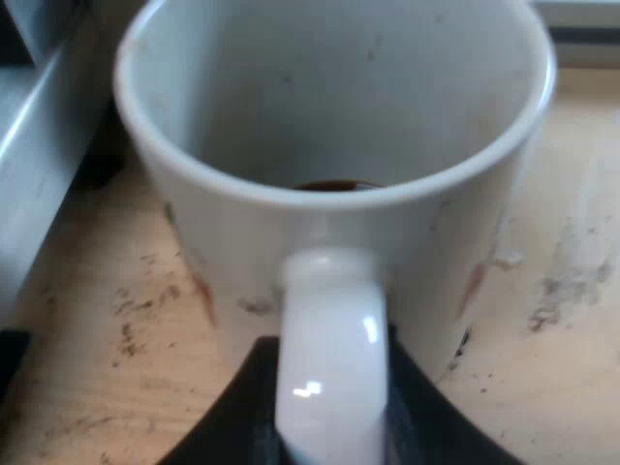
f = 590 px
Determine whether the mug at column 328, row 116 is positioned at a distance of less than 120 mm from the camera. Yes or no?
No.

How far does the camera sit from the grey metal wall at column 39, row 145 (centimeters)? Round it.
18 cm.

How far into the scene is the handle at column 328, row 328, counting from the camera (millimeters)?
91 mm.

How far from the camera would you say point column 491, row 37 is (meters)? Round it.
0.13 m.

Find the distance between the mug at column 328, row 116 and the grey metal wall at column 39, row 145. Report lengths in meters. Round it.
0.09 m.

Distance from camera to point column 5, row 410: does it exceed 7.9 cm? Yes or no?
Yes.

